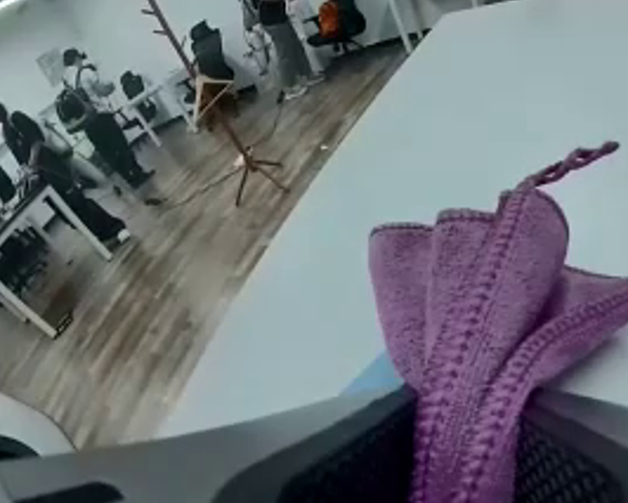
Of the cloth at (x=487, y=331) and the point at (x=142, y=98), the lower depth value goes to the cloth at (x=487, y=331).
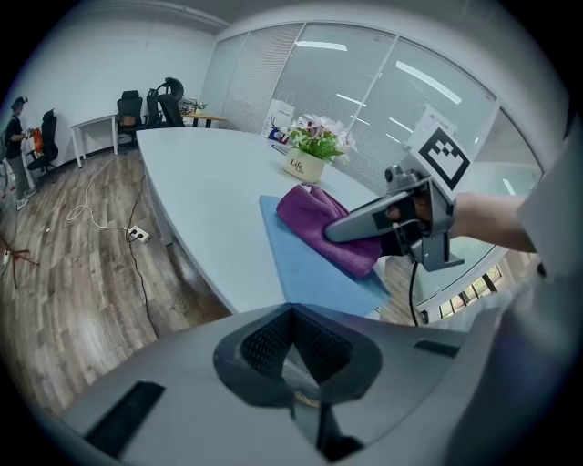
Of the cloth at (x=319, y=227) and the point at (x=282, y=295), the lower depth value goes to the point at (x=282, y=295).
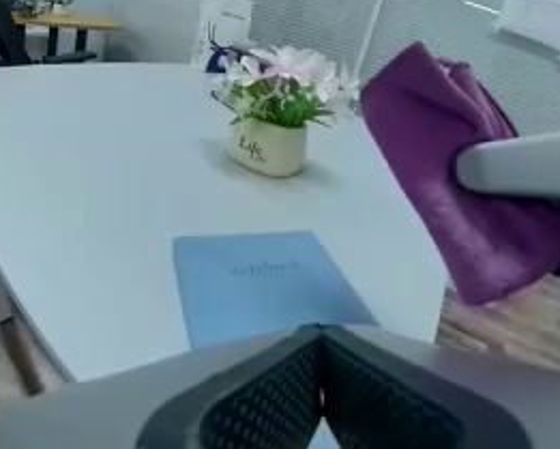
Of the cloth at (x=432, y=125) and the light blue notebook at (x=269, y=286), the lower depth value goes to the cloth.
